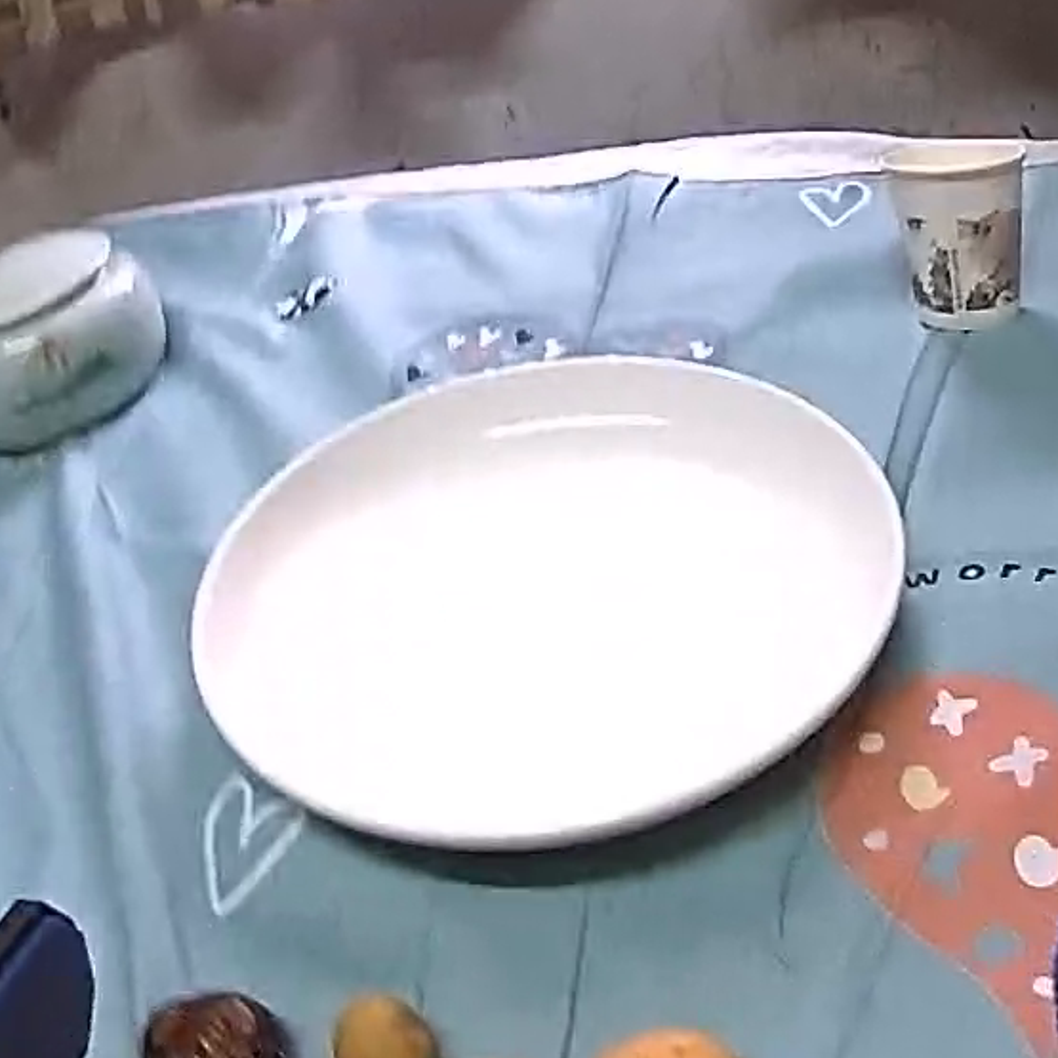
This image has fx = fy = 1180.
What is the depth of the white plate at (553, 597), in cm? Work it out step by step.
Actual span ≈ 25.0 cm
Opposite edges: (197, 677), (901, 532)
Span in the image = √((901 − 197)² + (677 − 532)²) = 719 px
Distance from the camera = focal length × actual span / span in the image = 1180 × 25.0 / 719 = 41.0 cm
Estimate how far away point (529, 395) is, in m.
0.506
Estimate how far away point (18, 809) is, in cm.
39.7
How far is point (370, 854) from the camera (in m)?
0.356
